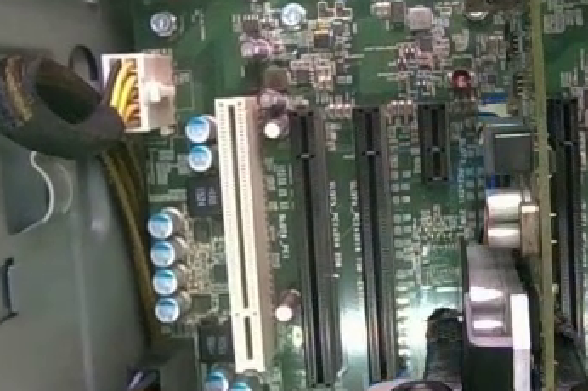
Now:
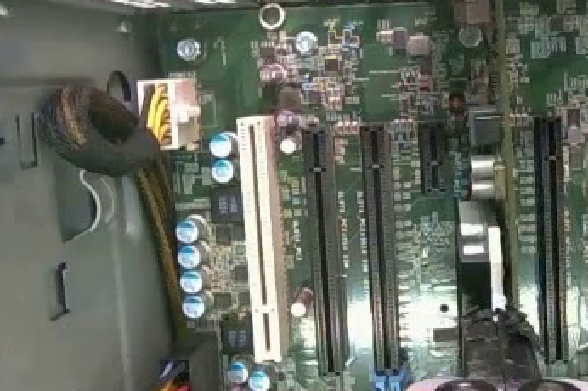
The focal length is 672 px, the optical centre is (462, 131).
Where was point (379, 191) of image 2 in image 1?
[375, 180]
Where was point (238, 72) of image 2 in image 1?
[218, 48]
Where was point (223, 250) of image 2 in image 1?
[201, 247]
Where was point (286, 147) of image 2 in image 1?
[270, 131]
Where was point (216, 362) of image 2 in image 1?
[193, 372]
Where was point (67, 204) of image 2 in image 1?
[15, 192]
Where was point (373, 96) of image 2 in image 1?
[367, 75]
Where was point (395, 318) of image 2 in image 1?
[392, 323]
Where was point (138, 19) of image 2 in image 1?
out of view
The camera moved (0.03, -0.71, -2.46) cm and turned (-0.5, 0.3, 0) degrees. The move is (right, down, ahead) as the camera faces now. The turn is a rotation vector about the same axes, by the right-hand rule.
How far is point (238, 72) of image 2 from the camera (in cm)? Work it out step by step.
Match in image 1: (218, 48)
Lens distortion: small
Without the rotation = (218, 48) rotated by (0.5, -0.3, 0) degrees = (214, 42)
Parallax in y = 42 - 72 = -30 px
Pixels from centre = 42 - 131 = -89 px
Depth = (focal length * move down - pixels from centre * move ahead) / parallax = (672 * (-0.71) - (-89) * (-2.46)) / (-30) = (-477.12 - 218.94) / (-30) = -696.06 / (-30) = 23.2 cm
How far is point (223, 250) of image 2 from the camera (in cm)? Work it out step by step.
Match in image 1: (201, 247)
Lens distortion: small
Without the rotation = (201, 247) rotated by (0.5, -0.3, 0) degrees = (197, 241)
Parallax in x = 197 - 223 = -26 px
Pixels from centre = 197 - 462 = -265 px
Depth = (focal length * move right - pixels from centre * move ahead) / parallax = (672 * 0.03 - (-265) * (-2.46)) / (-26) = (20.16 - 651.9) / (-26) = -631.74 / (-26) = 24.3 cm
